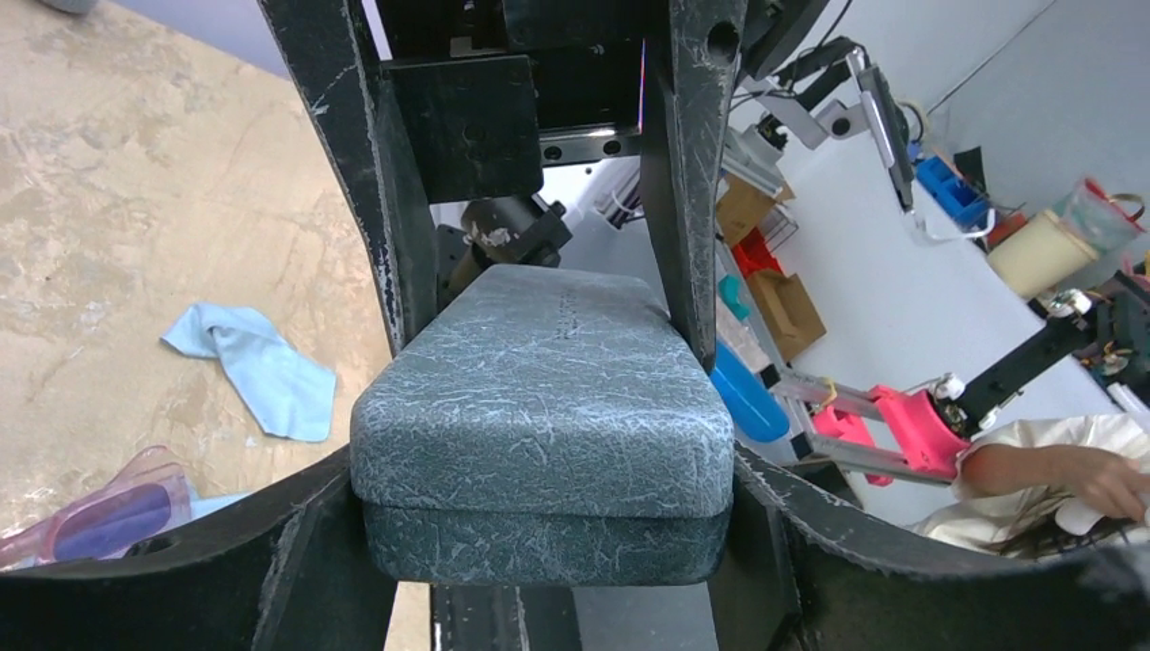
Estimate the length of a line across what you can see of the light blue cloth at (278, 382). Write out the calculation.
Physical size ≈ 12.5 cm
Edge pixels: (193, 306), (329, 429)
Size in pixels = √((329 − 193)² + (429 − 306)²) = 183 px
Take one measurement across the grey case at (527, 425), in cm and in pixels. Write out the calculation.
Physical size ≈ 6.3 cm
Edge pixels: (351, 423), (731, 428)
Size in pixels = √((731 − 351)² + (428 − 423)²) = 380 px
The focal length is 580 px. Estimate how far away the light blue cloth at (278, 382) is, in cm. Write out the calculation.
Depth = focal length × physical size ÷ size in pixels = 580 × 12.5 ÷ 183 = 39.6 cm
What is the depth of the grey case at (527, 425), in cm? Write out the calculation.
Depth = focal length × physical size ÷ size in pixels = 580 × 6.3 ÷ 380 = 9.6 cm
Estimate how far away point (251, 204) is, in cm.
50.4
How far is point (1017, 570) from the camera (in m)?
0.041
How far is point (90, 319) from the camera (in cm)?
36.9
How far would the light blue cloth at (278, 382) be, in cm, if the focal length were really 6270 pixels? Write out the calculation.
Depth = focal length × physical size ÷ size in pixels = 6270 × 12.5 ÷ 183 = 428.3 cm
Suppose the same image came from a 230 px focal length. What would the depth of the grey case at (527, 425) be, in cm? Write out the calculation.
Depth = focal length × physical size ÷ size in pixels = 230 × 6.3 ÷ 380 = 3.8 cm
